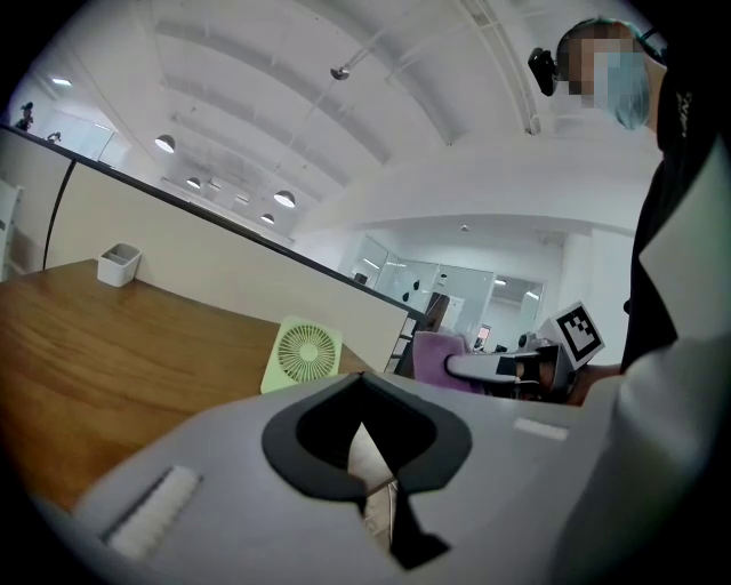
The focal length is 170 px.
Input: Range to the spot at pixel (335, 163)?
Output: It's roughly 3.52 meters from the lens.
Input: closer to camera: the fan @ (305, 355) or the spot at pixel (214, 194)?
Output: It's the fan @ (305, 355).
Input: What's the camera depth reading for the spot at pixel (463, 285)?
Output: Looks like 3.43 meters.
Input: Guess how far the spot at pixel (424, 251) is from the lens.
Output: About 4.19 meters from the camera.
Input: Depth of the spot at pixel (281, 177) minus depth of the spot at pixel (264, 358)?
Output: Estimated 3.73 meters.
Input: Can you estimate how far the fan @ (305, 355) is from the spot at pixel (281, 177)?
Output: My estimate is 5.50 meters.
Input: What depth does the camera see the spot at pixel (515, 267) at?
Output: It's roughly 2.67 meters from the lens.
